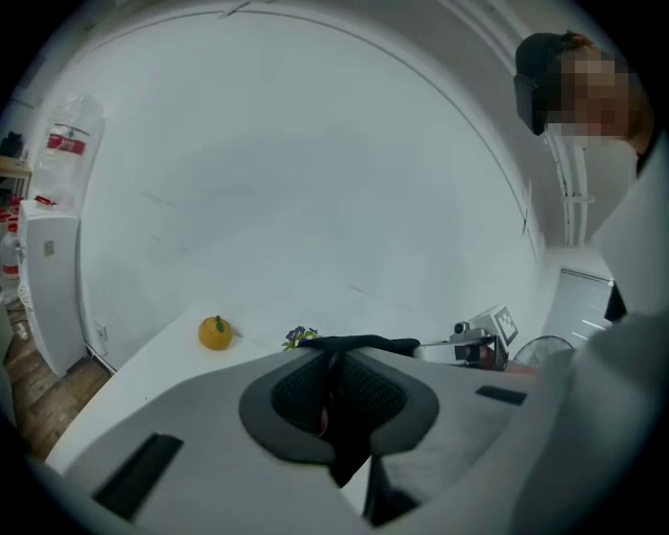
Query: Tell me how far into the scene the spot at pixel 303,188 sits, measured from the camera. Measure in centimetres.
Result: Around 43.8 centimetres
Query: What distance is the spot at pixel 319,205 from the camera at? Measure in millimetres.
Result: Around 457 millimetres
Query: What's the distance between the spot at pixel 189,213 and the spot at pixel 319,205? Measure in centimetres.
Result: Around 40.4 centimetres
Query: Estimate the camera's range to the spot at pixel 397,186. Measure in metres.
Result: Around 0.505 metres
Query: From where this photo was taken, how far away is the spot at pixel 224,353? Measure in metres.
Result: Around 0.363 metres
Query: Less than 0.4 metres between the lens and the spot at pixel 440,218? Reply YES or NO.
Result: NO
